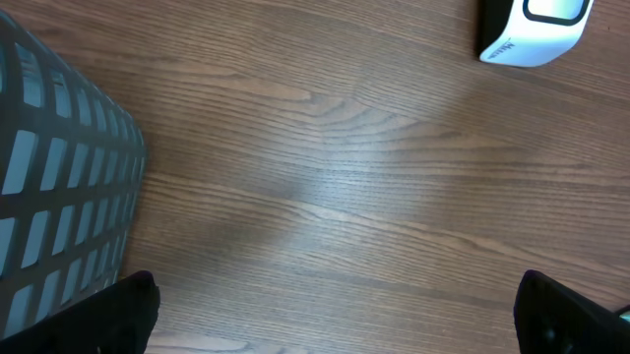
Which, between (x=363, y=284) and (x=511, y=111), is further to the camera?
(x=511, y=111)

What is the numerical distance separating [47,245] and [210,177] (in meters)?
0.188

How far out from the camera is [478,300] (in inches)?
15.28

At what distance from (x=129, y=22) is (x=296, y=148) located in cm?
21.9

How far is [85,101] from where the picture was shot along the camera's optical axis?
0.173 metres

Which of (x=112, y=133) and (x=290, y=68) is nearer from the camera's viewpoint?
(x=112, y=133)

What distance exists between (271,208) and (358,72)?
0.604ft

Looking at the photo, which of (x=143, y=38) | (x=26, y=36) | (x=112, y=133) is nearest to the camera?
(x=26, y=36)

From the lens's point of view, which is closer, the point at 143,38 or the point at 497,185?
the point at 143,38

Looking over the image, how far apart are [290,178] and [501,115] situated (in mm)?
271

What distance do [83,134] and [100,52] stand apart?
0.213 metres

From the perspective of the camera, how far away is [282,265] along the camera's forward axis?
1.160 ft

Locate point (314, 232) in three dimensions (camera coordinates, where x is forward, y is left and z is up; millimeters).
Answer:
(359, 2, -61)

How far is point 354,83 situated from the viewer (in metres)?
0.365

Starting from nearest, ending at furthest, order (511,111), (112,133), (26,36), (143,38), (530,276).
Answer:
(530,276) < (26,36) < (112,133) < (143,38) < (511,111)

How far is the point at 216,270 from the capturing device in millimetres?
344

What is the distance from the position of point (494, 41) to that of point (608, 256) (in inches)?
12.65

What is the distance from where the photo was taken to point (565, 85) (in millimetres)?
405

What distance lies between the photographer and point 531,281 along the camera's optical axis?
0.087 m

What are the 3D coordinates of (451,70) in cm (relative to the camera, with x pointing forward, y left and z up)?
(38.2, -16.2, 12.9)

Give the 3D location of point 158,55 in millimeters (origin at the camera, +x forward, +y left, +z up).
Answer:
(335, 166, 129)

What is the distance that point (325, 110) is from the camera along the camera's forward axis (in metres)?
0.360

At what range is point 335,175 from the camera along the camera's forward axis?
14.25 inches
